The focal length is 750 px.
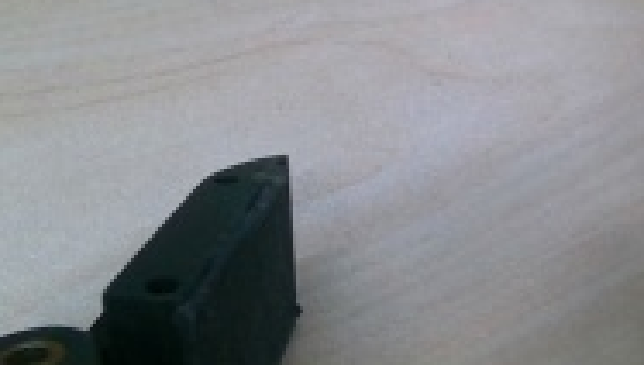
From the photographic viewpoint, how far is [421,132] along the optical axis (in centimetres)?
11.9

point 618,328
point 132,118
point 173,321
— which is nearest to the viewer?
point 173,321

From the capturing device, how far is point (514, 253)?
0.358 ft

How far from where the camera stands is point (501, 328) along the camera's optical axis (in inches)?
4.11

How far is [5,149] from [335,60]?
53mm

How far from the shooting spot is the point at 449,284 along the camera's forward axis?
0.354ft

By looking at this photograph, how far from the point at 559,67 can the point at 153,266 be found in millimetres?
80

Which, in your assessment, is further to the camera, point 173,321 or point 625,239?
point 625,239

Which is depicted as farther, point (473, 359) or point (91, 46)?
point (91, 46)

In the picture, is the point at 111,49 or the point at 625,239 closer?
the point at 625,239

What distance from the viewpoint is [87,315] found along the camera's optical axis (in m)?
0.111

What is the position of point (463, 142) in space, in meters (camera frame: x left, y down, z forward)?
(-0.023, -0.006, 0.118)

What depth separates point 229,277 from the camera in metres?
0.073

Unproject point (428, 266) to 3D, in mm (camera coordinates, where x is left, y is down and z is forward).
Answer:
(-16, 12, 109)

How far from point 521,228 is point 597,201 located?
1.3 cm

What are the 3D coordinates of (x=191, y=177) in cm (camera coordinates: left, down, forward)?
(1.9, -0.1, 11.9)

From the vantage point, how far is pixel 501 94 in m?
0.121

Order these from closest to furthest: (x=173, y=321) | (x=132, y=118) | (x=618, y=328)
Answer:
(x=173, y=321) < (x=618, y=328) < (x=132, y=118)

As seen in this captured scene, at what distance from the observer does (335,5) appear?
0.132m

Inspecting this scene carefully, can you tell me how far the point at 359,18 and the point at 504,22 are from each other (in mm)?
25

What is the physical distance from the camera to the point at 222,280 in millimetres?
72

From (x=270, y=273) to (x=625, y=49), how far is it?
7.7 centimetres
